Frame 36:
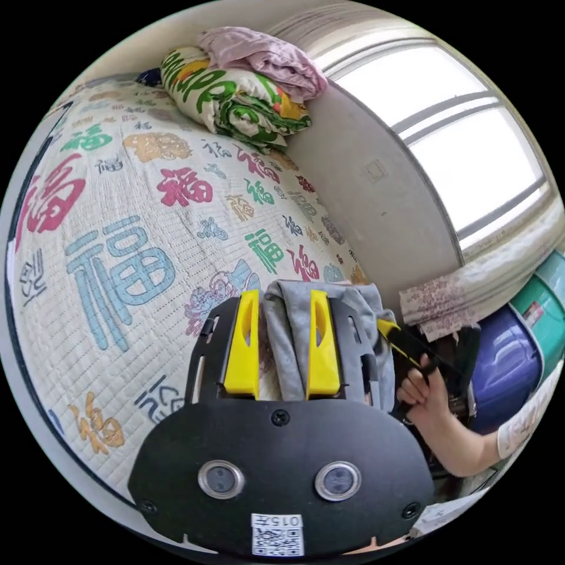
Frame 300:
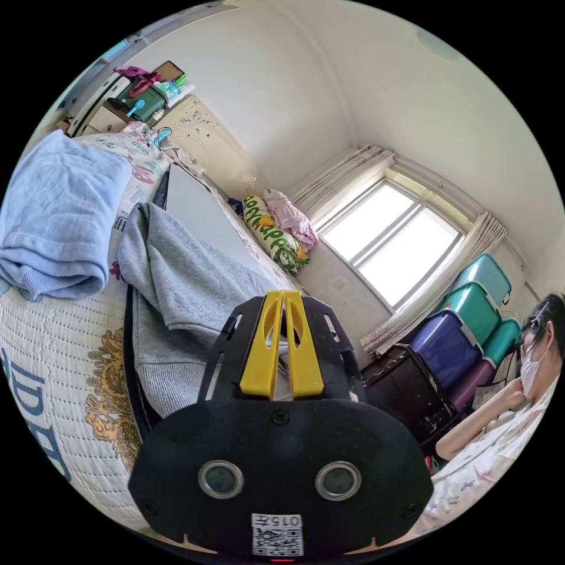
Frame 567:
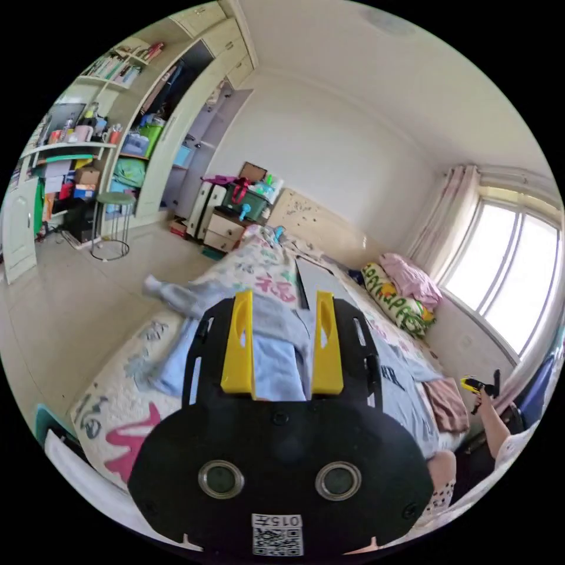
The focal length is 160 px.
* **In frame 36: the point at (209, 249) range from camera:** 289 mm
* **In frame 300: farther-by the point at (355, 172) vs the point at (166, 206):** 1796 mm
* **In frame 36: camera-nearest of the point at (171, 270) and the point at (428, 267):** the point at (171, 270)
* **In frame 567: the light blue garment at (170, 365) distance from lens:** 283 mm
